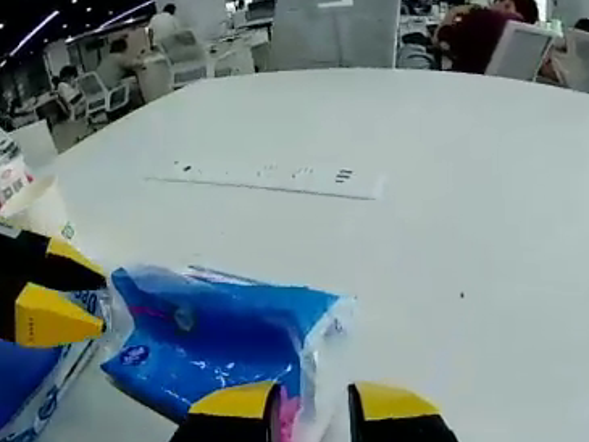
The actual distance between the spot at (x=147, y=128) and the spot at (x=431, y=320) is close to 0.672 metres.
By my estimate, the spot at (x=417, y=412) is 0.082 metres from the camera.
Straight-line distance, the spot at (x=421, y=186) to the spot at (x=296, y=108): 0.329 metres.
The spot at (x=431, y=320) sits 0.188 metres from the camera.
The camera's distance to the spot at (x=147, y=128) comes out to 0.664 metres.
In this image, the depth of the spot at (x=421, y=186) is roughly 0.311 metres.
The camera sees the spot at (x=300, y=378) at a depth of 0.138 metres.
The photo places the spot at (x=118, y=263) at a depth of 0.282 metres.
